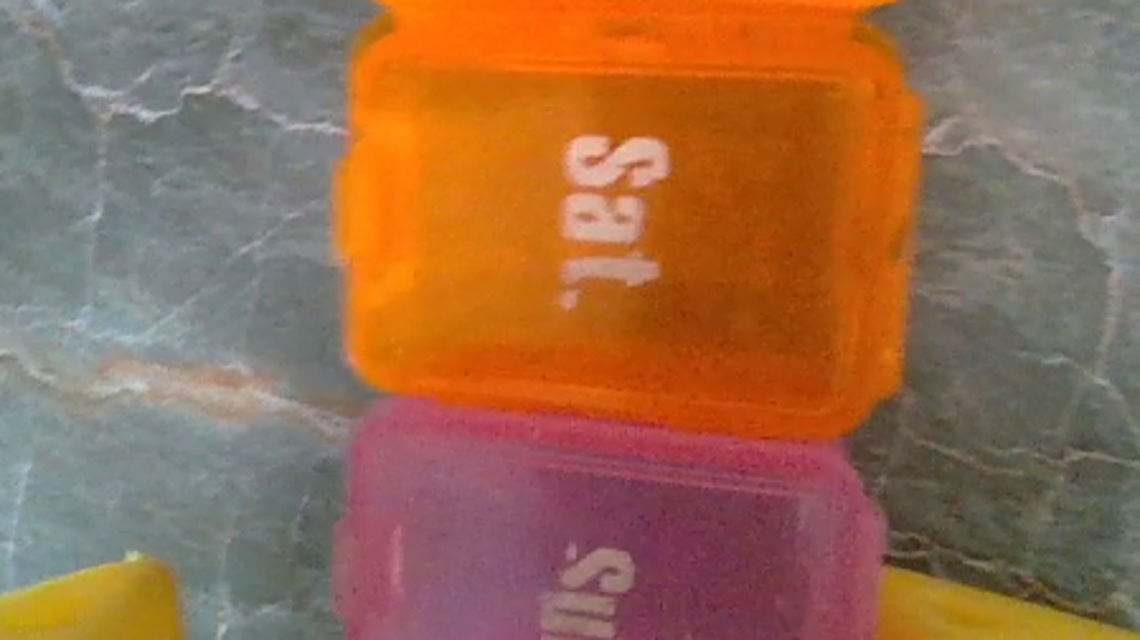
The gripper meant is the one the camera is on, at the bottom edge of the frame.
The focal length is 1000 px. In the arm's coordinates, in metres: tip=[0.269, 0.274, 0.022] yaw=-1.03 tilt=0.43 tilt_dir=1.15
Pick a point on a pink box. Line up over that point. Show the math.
Pink box: pixel (587, 590)
Spot straight below the gripper: (509, 611)
Offset right in the picture: about 0.011 m
Offset up in the picture: about 0.013 m
Picture right, in the arm's axes = (cos(yaw), sin(yaw)) = (cos(-1.03), sin(-1.03)) = (0.515, -0.857)
Picture up, in the arm's axes = (-sin(yaw), cos(yaw)) = (0.857, 0.515)
Move = offset right * picture right + offset up * picture up = 0.011 * (0.515, -0.857) + 0.013 * (0.857, 0.515) = (0.017, -0.003) m
Goal = tip + move = (0.269, 0.274) + (0.017, -0.003) = (0.286, 0.271) m
Distance to move = sqrt(0.017^2 + (-0.003)^2) = 0.017 m
Lined up already (within 0.02 m)? 0.017 < 0.02, so yes
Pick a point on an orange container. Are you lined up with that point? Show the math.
Orange container: pixel (615, 209)
Spot straight below the gripper: (509, 611)
Offset right in the picture: about 0.013 m
Offset up in the picture: about 0.040 m
Picture right, in the arm's axes = (cos(yaw), sin(yaw)) = (cos(-1.03), sin(-1.03)) = (0.515, -0.857)
Picture up, in the arm's axes = (-sin(yaw), cos(yaw)) = (0.857, 0.515)
Move = offset right * picture right + offset up * picture up = 0.013 * (0.515, -0.857) + 0.040 * (0.857, 0.515) = (0.041, 0.009) m
Goal = tip + move = (0.269, 0.274) + (0.041, 0.009) = (0.310, 0.283) m
Distance to move = sqrt(0.041^2 + 0.009^2) = 0.042 m
Lined up (within 0.02 m)? 0.042 >= 0.02, so no
